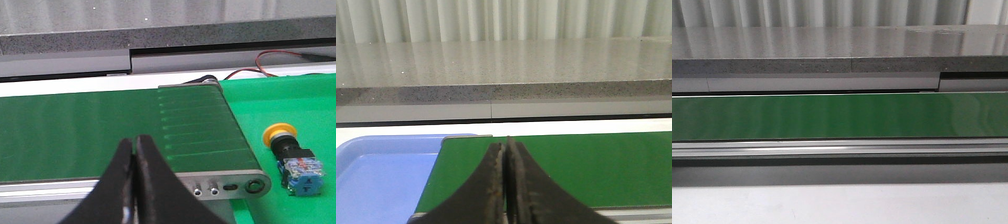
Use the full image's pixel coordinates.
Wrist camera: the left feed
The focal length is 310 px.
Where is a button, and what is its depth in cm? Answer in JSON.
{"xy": [290, 157], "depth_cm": 32.4}
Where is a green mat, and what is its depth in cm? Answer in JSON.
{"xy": [298, 103], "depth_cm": 46.1}
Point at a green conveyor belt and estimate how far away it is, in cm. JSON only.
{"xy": [78, 128], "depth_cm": 32.9}
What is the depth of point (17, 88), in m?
0.568
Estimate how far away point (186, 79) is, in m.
0.555
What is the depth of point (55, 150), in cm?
29.9
